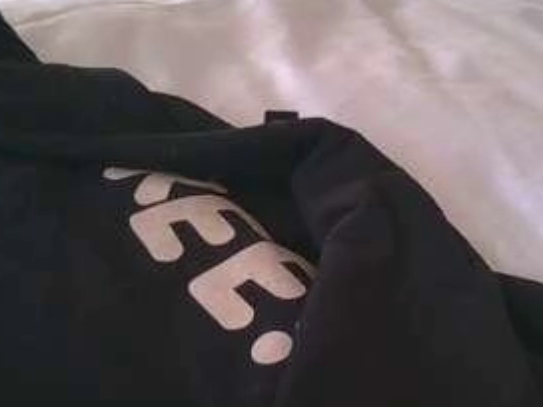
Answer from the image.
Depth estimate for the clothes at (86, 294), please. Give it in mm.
Roughly 251 millimeters

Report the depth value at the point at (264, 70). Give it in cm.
Roughly 51.4 centimeters

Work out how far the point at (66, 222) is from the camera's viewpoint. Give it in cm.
Roughly 28.6 centimeters

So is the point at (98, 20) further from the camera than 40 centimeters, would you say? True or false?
True

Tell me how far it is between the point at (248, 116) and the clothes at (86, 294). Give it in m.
Roughly 0.206 meters

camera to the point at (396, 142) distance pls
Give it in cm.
Roughly 42.9 centimeters

